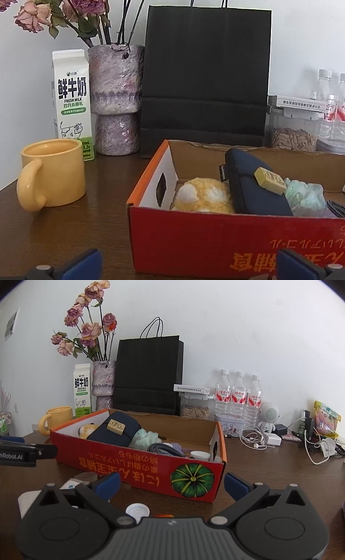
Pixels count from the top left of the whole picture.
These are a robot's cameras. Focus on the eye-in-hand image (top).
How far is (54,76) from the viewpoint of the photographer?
49.3 centimetres

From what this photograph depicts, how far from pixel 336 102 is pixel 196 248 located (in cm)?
55.9

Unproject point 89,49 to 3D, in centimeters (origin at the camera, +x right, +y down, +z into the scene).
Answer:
(-17.8, -19.9, 54.9)

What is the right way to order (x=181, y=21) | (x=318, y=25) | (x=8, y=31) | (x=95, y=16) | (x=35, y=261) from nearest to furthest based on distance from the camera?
(x=35, y=261) → (x=95, y=16) → (x=181, y=21) → (x=318, y=25) → (x=8, y=31)

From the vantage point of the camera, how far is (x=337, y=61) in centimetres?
59.1

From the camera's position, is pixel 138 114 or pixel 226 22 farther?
pixel 138 114

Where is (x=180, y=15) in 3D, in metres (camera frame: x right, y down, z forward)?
(0.012, -0.261, 0.528)

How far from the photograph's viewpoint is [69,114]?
0.523 m

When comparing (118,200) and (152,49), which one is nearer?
(118,200)

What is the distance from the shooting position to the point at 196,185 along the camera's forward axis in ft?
0.878

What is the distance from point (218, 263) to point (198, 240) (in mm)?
30

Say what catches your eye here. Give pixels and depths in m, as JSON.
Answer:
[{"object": "wooden table", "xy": [8, 232], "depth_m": 0.283}, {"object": "red cardboard box", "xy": [264, 243], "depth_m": 0.202}]

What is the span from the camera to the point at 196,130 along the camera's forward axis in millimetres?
561

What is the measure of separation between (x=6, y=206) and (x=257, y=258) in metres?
0.354

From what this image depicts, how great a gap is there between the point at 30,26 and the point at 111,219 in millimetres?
388

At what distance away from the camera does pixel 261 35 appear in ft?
1.637

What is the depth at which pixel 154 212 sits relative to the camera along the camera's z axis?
0.675ft

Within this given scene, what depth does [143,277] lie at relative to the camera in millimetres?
222
